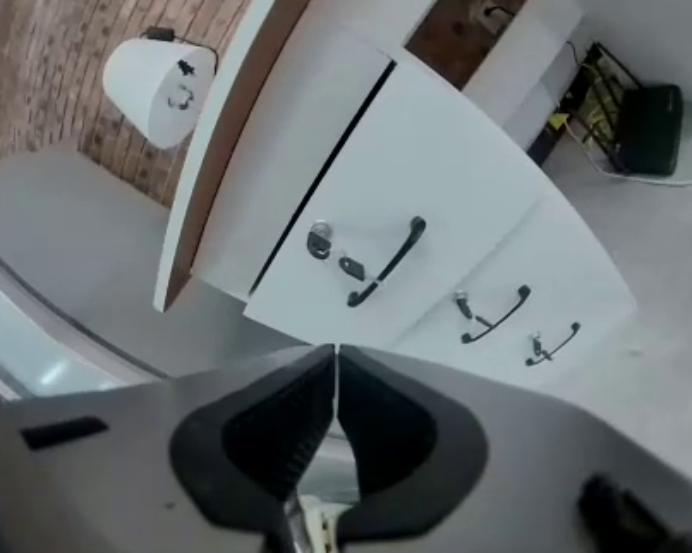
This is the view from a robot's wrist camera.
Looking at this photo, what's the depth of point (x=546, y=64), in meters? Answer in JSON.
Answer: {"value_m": 0.413}
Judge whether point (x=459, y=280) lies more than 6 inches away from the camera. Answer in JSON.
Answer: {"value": true}
